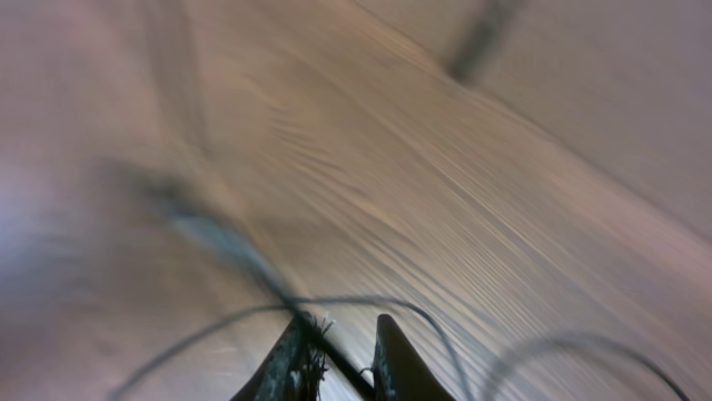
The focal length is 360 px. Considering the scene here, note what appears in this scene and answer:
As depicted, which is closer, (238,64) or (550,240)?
(550,240)

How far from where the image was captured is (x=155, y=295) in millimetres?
343

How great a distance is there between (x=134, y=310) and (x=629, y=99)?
0.548m

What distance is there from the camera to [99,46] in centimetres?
55.6

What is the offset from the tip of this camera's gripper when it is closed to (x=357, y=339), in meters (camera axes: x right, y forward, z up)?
(0.005, 0.230, -0.092)

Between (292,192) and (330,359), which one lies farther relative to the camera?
(292,192)

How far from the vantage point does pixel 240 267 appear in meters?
0.361

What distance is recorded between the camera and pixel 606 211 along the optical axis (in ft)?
1.348

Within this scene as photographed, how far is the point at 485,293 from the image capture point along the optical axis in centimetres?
35.2

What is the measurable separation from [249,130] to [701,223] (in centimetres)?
53.3

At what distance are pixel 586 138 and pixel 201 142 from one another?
480mm

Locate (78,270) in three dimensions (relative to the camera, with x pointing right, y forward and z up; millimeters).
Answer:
(-272, 354, -71)

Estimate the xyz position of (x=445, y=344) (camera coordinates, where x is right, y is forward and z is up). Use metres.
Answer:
(0.084, 0.325, -0.132)

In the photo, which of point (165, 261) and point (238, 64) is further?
point (238, 64)

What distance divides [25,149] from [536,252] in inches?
24.00

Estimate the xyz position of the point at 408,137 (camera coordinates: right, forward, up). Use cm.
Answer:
(7.2, 46.4, 7.8)

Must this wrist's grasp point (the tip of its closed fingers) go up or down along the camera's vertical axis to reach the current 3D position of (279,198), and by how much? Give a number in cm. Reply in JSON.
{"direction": "up", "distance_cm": 3.4}

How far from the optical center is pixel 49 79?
51.0 cm

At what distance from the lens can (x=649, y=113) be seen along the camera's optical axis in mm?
379

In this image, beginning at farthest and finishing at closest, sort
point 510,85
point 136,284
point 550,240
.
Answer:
point 510,85 > point 550,240 > point 136,284

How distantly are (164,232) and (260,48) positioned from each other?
13.02 inches

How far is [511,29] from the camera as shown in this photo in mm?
449

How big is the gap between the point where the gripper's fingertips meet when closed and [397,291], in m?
0.266

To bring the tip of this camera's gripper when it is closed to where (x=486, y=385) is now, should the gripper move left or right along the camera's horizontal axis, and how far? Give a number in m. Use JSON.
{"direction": "right", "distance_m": 0.115}

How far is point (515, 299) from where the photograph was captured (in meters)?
0.350

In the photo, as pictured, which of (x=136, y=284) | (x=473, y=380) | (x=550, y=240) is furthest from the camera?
(x=550, y=240)

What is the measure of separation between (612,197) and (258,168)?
41.9cm
